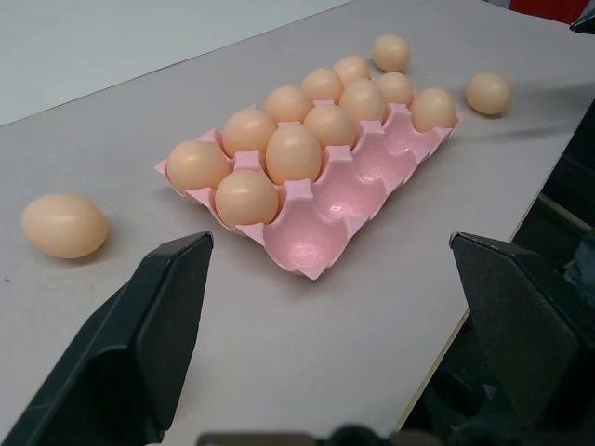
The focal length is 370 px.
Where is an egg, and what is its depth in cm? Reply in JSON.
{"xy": [65, 227], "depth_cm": 20.3}
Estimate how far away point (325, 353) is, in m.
0.189
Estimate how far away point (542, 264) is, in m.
0.075
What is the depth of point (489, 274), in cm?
8.5
